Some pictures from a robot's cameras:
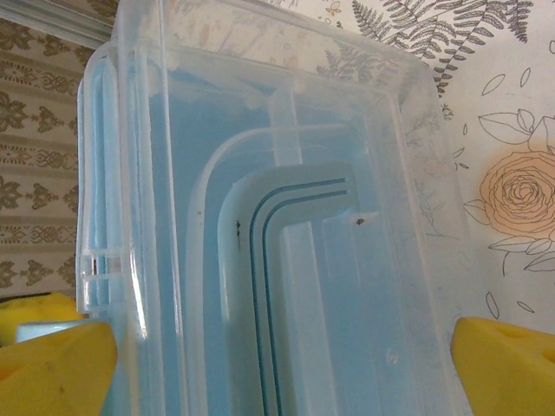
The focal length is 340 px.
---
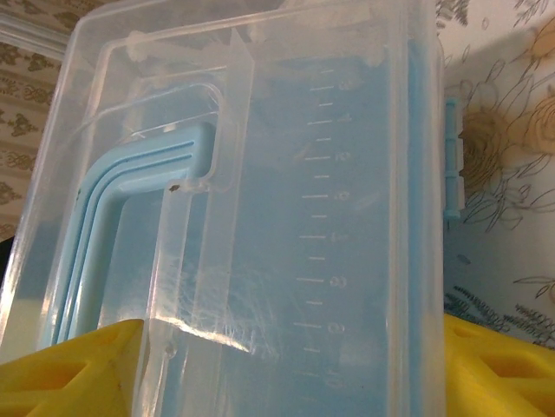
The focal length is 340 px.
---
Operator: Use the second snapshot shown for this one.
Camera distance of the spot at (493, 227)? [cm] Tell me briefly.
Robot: Roughly 14.3cm.
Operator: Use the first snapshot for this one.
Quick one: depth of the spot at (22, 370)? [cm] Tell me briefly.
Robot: Approximately 6.6cm.
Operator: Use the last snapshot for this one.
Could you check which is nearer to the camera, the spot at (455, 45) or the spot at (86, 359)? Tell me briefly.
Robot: Closer: the spot at (86, 359)
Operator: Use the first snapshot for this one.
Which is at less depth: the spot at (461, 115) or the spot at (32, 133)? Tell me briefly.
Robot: The spot at (461, 115) is closest.
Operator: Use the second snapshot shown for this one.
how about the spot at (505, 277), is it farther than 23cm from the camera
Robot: no
